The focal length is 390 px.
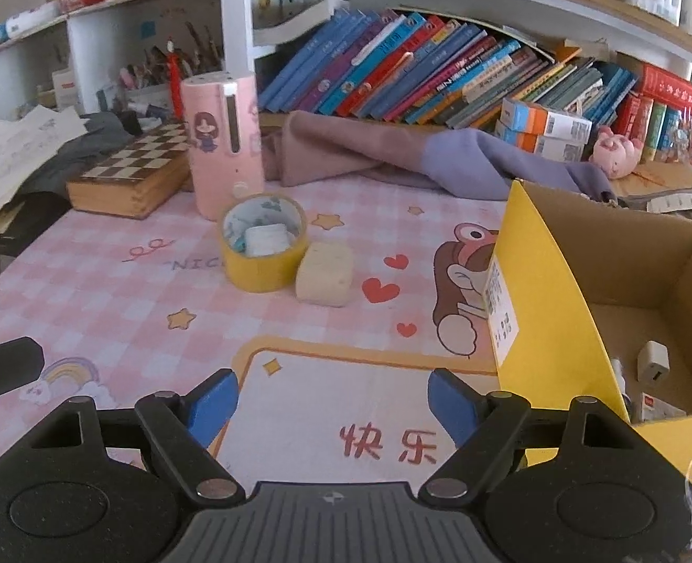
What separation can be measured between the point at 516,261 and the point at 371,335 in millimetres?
128

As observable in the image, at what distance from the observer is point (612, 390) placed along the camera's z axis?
133mm

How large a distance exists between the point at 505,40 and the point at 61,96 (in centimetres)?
93.6

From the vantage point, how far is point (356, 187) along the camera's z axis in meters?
0.509

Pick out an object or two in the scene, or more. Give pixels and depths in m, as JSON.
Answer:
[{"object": "yellow box", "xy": [543, 310], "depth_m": 0.218}]

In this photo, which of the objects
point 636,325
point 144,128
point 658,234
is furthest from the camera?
point 144,128

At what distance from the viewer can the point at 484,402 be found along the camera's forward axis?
94 mm

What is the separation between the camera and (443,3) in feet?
2.030

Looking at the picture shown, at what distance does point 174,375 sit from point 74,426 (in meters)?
0.219

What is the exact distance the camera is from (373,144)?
1.623 feet

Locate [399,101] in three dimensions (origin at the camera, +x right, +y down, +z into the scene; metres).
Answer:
(0.089, -0.296, 0.593)

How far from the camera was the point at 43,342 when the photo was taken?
0.916 ft

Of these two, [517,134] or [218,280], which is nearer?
[218,280]

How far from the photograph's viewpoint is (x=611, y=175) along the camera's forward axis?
488mm

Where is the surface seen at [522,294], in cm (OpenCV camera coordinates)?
(12.3, 0.9, 25.4)

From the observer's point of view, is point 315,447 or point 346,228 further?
point 346,228

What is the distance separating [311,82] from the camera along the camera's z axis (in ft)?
1.953

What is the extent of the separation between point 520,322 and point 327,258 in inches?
6.71
